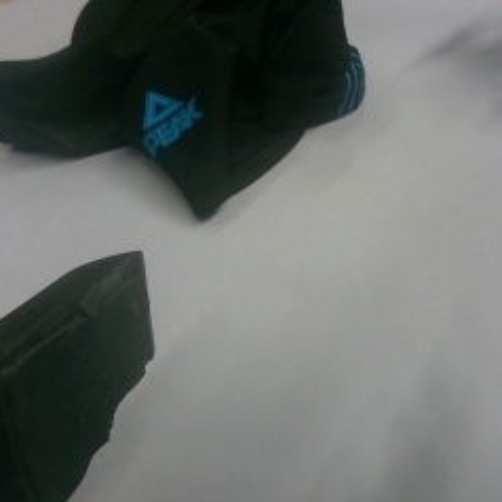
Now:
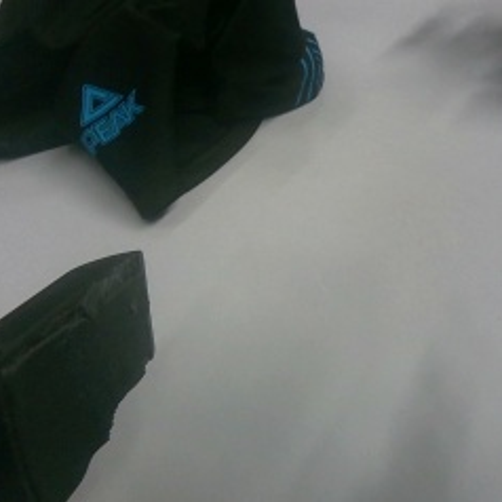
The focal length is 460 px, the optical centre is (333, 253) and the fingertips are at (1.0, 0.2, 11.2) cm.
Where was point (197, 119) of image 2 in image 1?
[248, 125]
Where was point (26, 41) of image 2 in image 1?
[98, 51]
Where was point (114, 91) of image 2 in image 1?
[175, 98]
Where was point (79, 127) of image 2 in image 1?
[141, 130]
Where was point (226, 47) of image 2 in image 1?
[278, 60]
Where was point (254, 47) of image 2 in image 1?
[303, 60]
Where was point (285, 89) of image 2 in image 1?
[330, 100]
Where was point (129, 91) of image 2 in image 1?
[189, 98]
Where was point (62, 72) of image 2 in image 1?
[128, 80]
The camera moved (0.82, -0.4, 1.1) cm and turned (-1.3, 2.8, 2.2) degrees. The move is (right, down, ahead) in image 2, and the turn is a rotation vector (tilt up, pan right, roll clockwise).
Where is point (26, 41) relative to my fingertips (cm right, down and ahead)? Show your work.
Match in image 1: (98, 51)
Lens distortion: small
Corrected for the turn = (98, 51) rotated by (1.3, -2.8, -2.2) degrees = (58, 43)
Shift in x = 58 − 26 = 32 px
Pixels from centre = 58 − 333 = -275 px
Depth = (focal length × move right − pixels from centre × move ahead) ÷ shift = (460 × 0.82 − (-275) × 1.1) ÷ 32 = (377.2 − (-302.5)) ÷ 32 = 679.7 ÷ 32 = 21.2 cm
Right of the camera ≈ -14.3 cm
Down from the camera ≈ -9.9 cm
Offset = (right, down, depth) − fingertips = (-14.3, -9.9, 21.2) − (1.0, 0.2, 11.2) = (-15.3, -10.1, 10.0) cm
Would closing now pinch that exact spot? no
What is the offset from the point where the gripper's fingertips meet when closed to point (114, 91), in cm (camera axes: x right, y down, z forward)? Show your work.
Match in image 1: (175, 98)
Lens distortion: small
Corrected for the turn = (175, 98) rotated by (1.3, -2.8, -2.2) degrees = (142, 90)
Shift in x = 142 − 114 = 28 px
Pixels from centre = 142 − 333 = -191 px
Depth = (focal length × move right − pixels from centre × move ahead) ÷ shift = (460 × 0.82 − (-191) × 1.1) ÷ 28 = (377.2 − (-210.1)) ÷ 28 = 587.3 ÷ 28 = 21.0 cm
Right of the camera = (x − centre x) × depth ÷ focal length = (114 − 333) × 21.0 ÷ 460 = -10.0 cm
Down from the camera = (y − centre y) × depth ÷ focal length = (91 − 253) × 21.0 ÷ 460 = -7.4 cm
Offset = (right, down, depth) − fingertips = (-10.0, -7.4, 21.0) − (1.0, 0.2, 11.2) = (-11.0, -7.6, 9.8) cm
Would closing now pinch that exact spot? no
